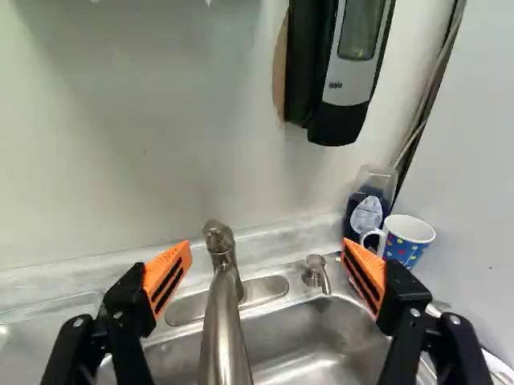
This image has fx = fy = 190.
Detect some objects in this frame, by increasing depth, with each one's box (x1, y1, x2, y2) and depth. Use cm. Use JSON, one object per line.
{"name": "metal faucet", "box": [198, 220, 253, 385], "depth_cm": 15.7}
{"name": "wall soap dispenser", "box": [284, 0, 395, 146], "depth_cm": 23.1}
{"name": "white polka dot mug", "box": [361, 214, 436, 269], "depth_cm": 36.0}
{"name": "blue dish soap bottle", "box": [343, 164, 398, 252], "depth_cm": 41.7}
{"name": "metal faucet", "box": [302, 254, 332, 295], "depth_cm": 43.0}
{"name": "stainless steel sink", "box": [98, 258, 389, 385], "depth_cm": 45.0}

